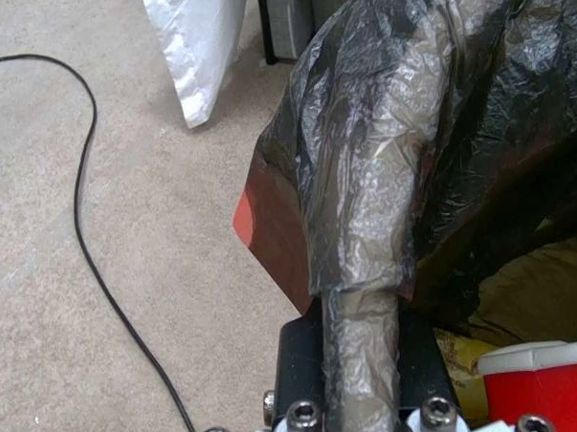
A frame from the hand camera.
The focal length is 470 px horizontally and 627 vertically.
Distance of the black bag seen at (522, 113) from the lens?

Approximately 15.3 centimetres.

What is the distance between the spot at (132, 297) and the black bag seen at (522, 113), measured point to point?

It comes to 61.9 centimetres.

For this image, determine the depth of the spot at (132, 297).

It's about 68.0 centimetres away.

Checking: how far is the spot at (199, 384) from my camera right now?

Around 58.6 centimetres.

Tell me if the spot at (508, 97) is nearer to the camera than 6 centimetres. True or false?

false

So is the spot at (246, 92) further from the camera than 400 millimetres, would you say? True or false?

true

